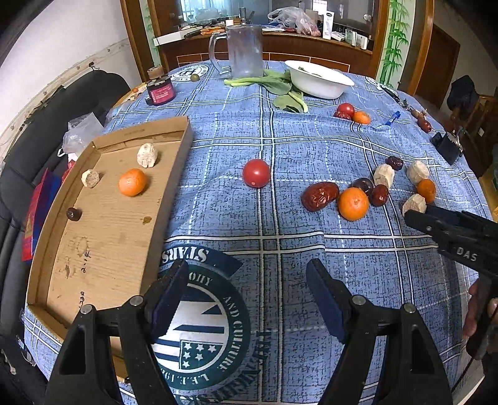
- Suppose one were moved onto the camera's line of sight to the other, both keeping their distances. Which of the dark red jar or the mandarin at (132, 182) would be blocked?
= the dark red jar
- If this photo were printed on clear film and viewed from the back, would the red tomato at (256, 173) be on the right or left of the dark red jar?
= left
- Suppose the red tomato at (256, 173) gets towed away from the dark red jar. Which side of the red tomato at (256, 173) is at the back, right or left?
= left
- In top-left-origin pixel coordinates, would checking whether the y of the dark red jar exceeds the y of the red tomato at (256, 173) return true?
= no
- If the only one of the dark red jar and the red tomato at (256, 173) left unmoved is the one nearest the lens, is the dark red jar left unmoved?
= no
